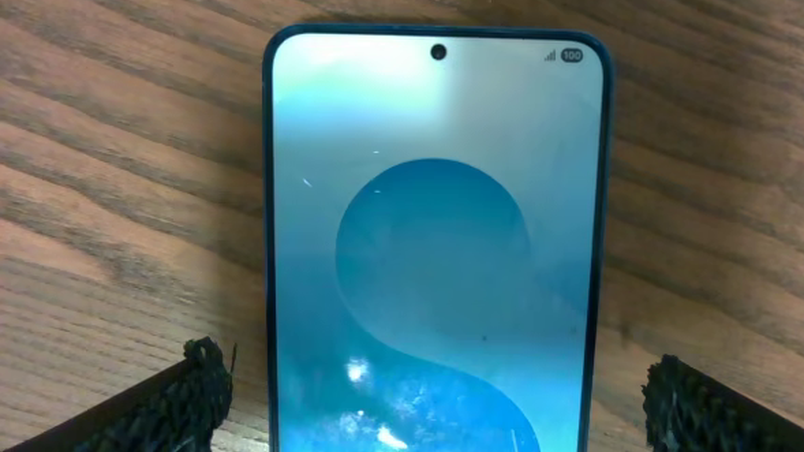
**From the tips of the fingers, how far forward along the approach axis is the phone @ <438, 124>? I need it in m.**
0.023m

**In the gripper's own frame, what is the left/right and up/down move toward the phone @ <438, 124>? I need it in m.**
0.001m to the right and 0.051m up

